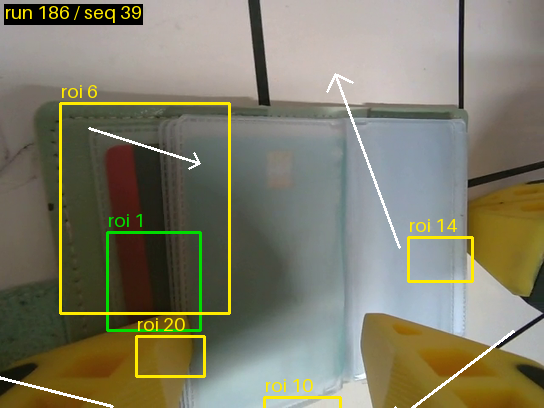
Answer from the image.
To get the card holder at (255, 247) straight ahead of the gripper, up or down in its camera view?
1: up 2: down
1
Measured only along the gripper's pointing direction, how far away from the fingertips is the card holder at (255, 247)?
0.012 m.
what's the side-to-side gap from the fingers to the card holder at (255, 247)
0.006 m to the left.
